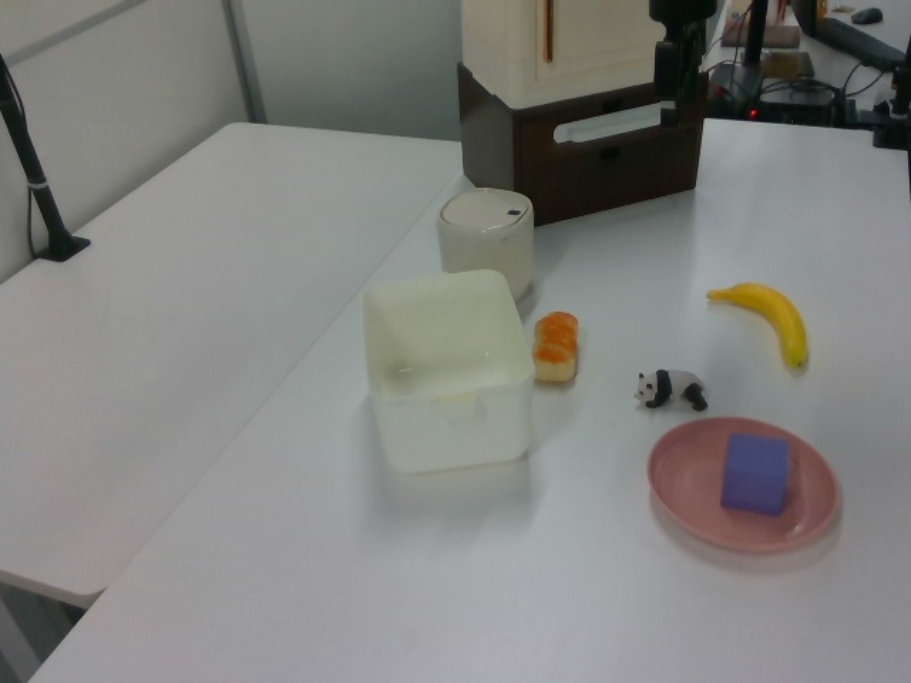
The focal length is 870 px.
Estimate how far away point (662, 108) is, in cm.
100.0
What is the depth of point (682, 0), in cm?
94.1
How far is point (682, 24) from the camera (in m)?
0.956
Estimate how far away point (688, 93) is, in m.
1.078
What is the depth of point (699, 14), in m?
0.950
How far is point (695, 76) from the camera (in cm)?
106.2
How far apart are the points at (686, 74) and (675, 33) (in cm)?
4.8
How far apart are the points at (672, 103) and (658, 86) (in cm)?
3.3
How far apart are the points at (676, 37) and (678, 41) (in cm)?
0.5
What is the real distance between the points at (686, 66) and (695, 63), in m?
0.085
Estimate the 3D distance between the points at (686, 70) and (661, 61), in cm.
4.2
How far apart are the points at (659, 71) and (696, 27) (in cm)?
9.8
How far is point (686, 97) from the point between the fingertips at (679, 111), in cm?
4.3
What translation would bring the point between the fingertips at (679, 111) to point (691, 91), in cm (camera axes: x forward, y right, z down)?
2.4, 2.0, -3.1
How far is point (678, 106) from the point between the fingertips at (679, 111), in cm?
5.7
